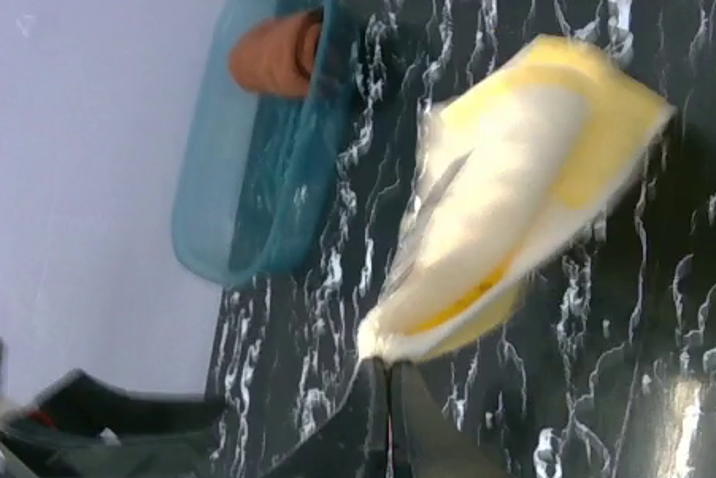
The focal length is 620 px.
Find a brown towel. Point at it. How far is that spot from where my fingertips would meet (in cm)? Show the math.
Where the fingertips would meet: at (389, 373), depth ≈ 14.9 cm
Brown towel: at (272, 59), depth ≈ 68.6 cm
Forward = object depth − fingertip depth = 68.6 − 14.9 = 53.7 cm
Right of the fingertips ≈ -13.6 cm
Down from the fingertips ≈ -27.7 cm
Distance = √(forward² + right² + down²) = √(53.7² + (-13.6)² + (-27.7)²) = 61.9 cm
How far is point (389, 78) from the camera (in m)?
0.652
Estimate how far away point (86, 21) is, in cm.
73.3
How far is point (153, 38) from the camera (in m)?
0.786
